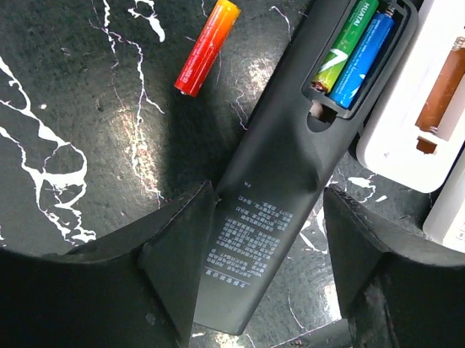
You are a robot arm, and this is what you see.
Q1. Pulling the green battery at pixel (348, 40) toward the side edge of the photo it's closest to: left or right?
A1. right

Q2. Counting the red-orange battery at pixel (220, 23) and the blue battery at pixel (346, 88), how many lie further right in the image than the blue battery at pixel (346, 88): one or none?
A2. none

Q3. Were the red-orange battery at pixel (220, 23) swapped with the blue battery at pixel (346, 88), would the red-orange battery at pixel (220, 23) move toward the right side of the frame?
A3. yes

